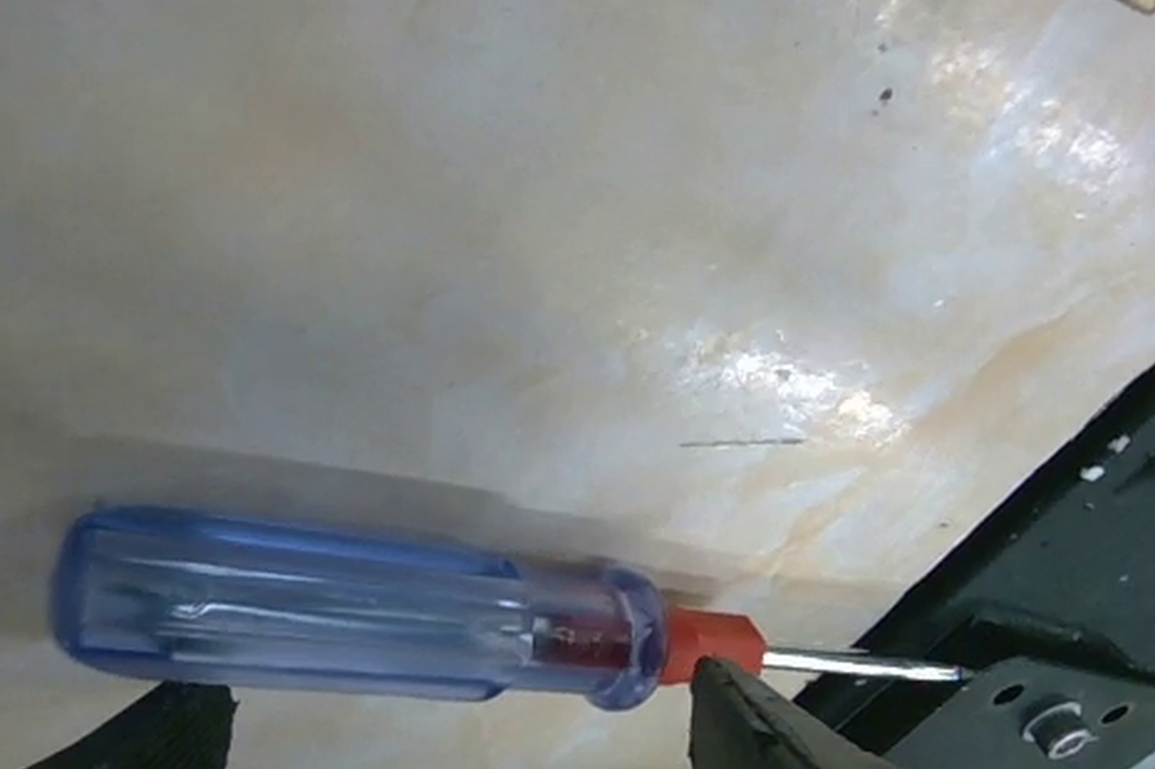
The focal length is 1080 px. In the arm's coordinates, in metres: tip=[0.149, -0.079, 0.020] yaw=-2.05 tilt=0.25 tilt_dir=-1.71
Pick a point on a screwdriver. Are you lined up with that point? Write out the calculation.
Screwdriver: pixel (216, 599)
Spot straight below the gripper: (463, 687)
Error right in the picture ≈ -0.030 m
Error up in the picture ≈ 0.025 m
Picture right, in the arm's axes = (cos(yaw), sin(yaw)) = (cos(-2.05), sin(-2.05)) = (-0.461, -0.887)
Picture up, in the arm's axes = (-sin(yaw), cos(yaw)) = (0.887, -0.461)
Move = error right × picture right + error up × picture up = -0.030 × (-0.461, -0.887) + 0.025 × (0.887, -0.461) = (0.036, 0.015) m
Target = tip + move = (0.149, -0.079) + (0.036, 0.015) = (0.185, -0.064) m
Length of the move = √(0.036² + 0.015²) = 0.039 m
Lined up (within 0.02 m)? 0.039 ≥ 0.02, so no
